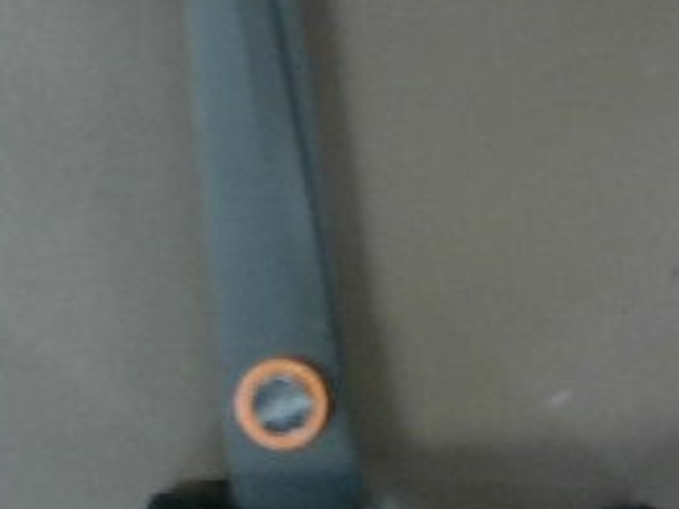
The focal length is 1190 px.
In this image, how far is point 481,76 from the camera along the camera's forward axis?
0.14m

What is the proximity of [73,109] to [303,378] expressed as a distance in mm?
44

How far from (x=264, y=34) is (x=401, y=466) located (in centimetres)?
5.6

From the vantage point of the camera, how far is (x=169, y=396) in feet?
0.50

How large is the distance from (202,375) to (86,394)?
1.5cm

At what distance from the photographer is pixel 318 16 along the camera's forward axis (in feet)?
0.47

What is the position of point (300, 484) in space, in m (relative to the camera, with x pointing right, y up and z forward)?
(-0.005, -0.028, 0.145)

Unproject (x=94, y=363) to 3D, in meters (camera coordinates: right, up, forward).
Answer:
(-0.031, -0.014, 0.151)

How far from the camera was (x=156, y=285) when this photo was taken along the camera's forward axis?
14.9 centimetres

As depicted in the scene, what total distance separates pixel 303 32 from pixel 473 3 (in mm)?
21

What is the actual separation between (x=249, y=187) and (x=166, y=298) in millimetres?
18

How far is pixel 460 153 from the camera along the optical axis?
0.14m

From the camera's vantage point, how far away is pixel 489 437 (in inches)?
5.88

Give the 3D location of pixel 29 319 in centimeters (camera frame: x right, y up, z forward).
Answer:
(-3.9, -0.8, 15.1)

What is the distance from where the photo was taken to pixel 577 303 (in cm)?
14.6

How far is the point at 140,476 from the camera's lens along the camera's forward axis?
0.503ft

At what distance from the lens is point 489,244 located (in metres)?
0.15

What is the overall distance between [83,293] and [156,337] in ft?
0.04
